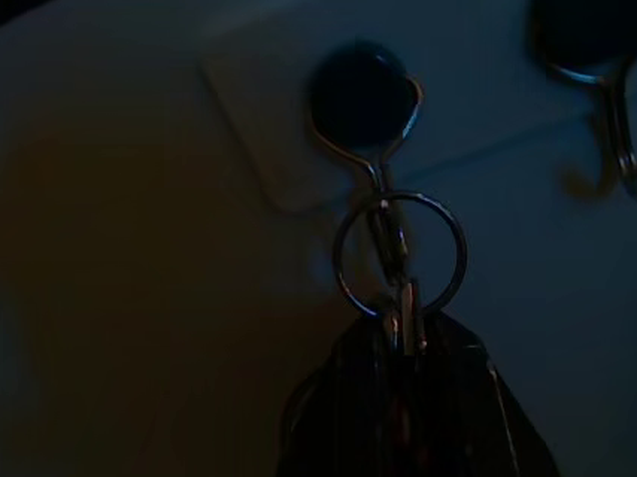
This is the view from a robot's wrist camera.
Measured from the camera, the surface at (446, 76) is 4 in away.
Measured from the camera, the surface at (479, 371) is 3 in away.
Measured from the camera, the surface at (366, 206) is 4 in away.
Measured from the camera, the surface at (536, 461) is 3 in away.
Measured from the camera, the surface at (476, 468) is 3 in away.
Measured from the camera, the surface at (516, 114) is 4 in away.
